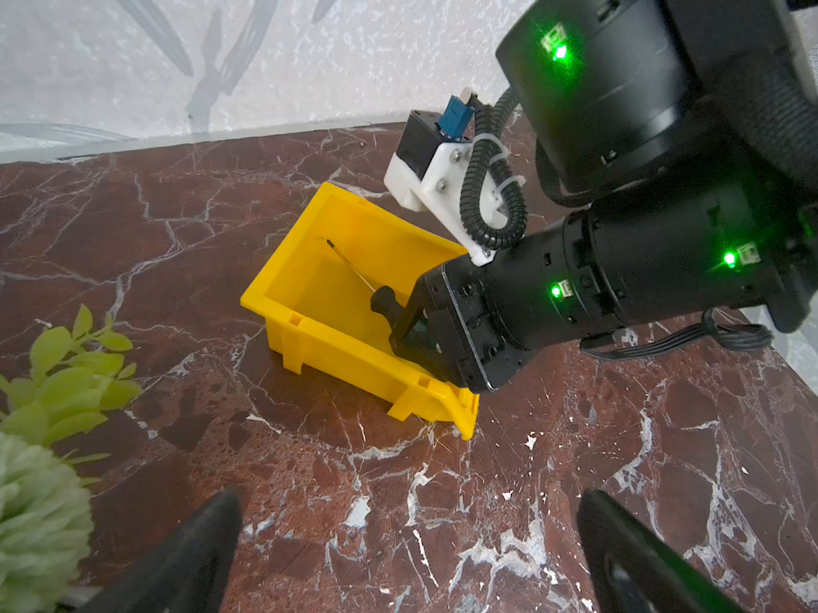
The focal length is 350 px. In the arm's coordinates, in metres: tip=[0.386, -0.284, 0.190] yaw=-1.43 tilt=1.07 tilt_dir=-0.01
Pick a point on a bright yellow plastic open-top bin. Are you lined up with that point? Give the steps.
Bright yellow plastic open-top bin: at (307, 293)
Where the gripper would land, going straight down: (338, 537)
Offset right in the image ≈ -0.047 m
Offset up in the image ≈ 0.173 m
Image right, in the arm's axes = (cos(yaw), sin(yaw)) = (cos(-1.43), sin(-1.43)) = (0.140, -0.990)
Image up, in the arm's axes = (-sin(yaw), cos(yaw)) = (0.990, 0.140)
Move = offset right × image right + offset up × image up = -0.047 × (0.140, -0.990) + 0.173 × (0.990, 0.140) = (0.165, 0.071) m
New position = tip + move = (0.386, -0.284) + (0.165, 0.071) = (0.551, -0.213) m
Distance to move = √(0.165² + 0.071²) = 0.180 m
Lined up (within 0.02 m)? 0.180 ≥ 0.02, so no
